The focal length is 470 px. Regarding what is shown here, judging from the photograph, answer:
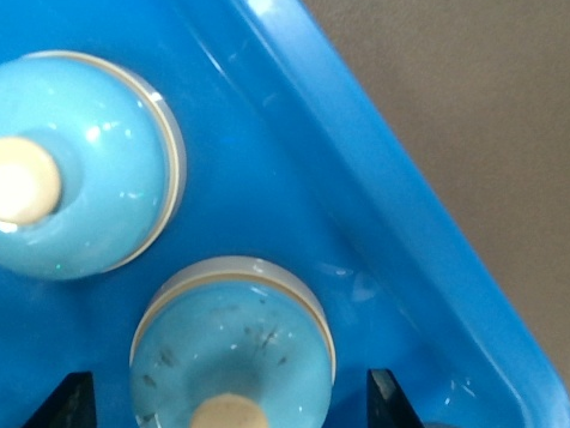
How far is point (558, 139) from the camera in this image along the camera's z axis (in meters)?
0.150

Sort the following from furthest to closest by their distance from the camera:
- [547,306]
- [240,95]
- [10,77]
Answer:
[547,306]
[240,95]
[10,77]

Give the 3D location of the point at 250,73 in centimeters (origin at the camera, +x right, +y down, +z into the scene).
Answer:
(-0.9, -3.8, 12.4)

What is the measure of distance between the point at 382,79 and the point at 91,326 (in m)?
0.123

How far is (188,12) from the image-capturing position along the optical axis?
5.09 inches

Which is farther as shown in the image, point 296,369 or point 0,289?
point 0,289

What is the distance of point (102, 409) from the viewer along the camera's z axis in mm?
158

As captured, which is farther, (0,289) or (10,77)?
(0,289)

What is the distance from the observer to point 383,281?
149 mm

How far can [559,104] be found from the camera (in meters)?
0.148

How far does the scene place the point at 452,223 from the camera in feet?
0.392

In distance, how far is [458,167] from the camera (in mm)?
150

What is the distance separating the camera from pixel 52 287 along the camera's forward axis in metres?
0.147

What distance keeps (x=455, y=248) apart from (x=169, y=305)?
3.07 inches

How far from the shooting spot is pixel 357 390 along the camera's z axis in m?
0.163

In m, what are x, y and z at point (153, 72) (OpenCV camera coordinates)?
(-0.039, -0.042, 0.135)

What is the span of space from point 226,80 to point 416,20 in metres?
0.059

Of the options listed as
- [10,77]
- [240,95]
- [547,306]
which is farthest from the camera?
[547,306]

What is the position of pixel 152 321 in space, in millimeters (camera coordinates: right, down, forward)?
(-38, 31, 130)

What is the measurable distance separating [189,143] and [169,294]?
4.6 centimetres

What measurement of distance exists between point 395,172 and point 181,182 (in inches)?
2.38

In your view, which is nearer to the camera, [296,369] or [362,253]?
[296,369]

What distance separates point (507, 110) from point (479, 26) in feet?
0.089
